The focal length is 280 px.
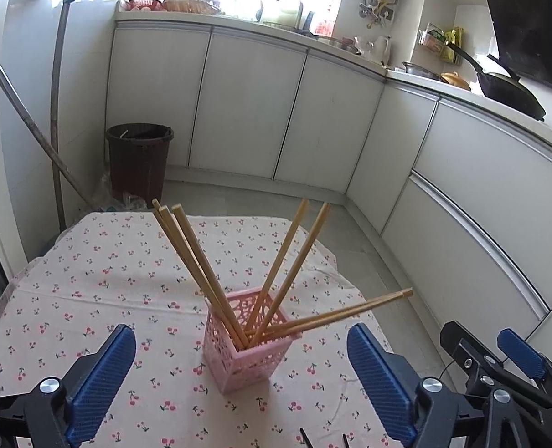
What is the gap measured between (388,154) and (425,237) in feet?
1.395

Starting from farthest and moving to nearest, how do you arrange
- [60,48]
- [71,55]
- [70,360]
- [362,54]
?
[362,54]
[71,55]
[60,48]
[70,360]

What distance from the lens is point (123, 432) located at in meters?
0.201

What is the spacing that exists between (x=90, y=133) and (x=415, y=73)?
4.598 ft

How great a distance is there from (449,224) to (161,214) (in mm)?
896

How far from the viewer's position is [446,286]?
2.560 feet

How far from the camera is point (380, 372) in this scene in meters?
0.087

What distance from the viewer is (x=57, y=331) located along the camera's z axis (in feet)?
0.877

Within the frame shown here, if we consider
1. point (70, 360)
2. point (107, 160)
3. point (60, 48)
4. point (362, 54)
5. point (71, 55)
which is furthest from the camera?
point (362, 54)

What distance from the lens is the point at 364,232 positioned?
1332 mm

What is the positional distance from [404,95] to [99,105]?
1260 mm

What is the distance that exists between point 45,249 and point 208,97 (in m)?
0.846

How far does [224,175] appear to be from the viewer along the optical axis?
129.1 cm

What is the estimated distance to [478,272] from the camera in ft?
2.179

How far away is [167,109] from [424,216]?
3.574ft

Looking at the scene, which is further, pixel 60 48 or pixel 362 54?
pixel 362 54

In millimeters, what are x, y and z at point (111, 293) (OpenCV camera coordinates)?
(-240, 99, 353)

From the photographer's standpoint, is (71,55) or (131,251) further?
(71,55)

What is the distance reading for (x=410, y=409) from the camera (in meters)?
0.066

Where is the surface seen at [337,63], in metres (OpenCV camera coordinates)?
(0.291, -0.713, 1.087)

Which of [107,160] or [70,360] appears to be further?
[107,160]

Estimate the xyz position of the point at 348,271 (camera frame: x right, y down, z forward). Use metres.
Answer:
(0.277, 0.176, 1.039)

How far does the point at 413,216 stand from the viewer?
38.61 inches
